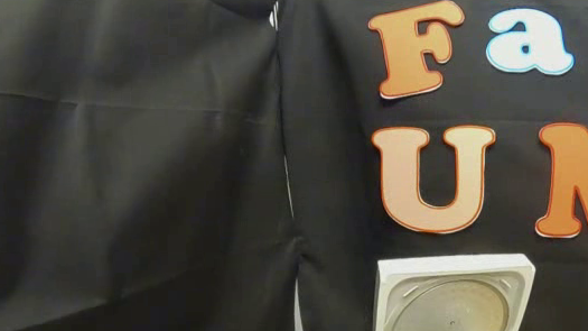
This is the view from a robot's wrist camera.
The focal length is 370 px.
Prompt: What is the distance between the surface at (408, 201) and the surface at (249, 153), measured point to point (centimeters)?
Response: about 44.2 centimeters

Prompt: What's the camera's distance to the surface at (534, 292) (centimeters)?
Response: about 66.1 centimeters

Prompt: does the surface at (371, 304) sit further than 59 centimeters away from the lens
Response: yes

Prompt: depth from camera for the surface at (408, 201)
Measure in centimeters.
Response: about 86.7 centimeters

